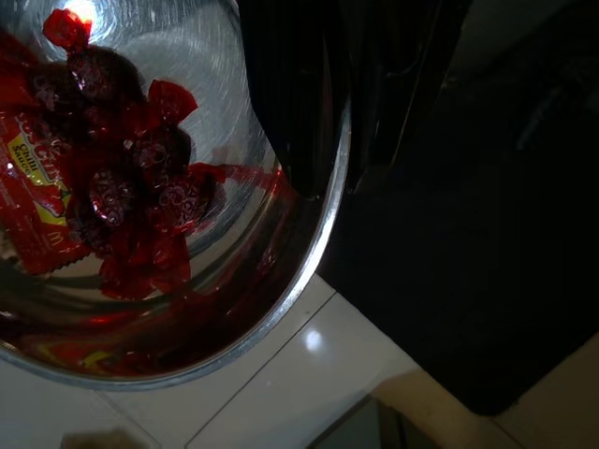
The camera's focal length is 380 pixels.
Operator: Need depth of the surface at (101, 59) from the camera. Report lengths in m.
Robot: 0.146m.
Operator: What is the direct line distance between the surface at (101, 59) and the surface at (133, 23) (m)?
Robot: 0.023m.
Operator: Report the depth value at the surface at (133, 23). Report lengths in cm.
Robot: 13.3cm.
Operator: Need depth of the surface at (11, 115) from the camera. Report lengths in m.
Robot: 0.134m.
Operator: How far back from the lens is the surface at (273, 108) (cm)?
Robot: 7.5cm.
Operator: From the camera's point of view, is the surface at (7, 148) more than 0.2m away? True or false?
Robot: False.
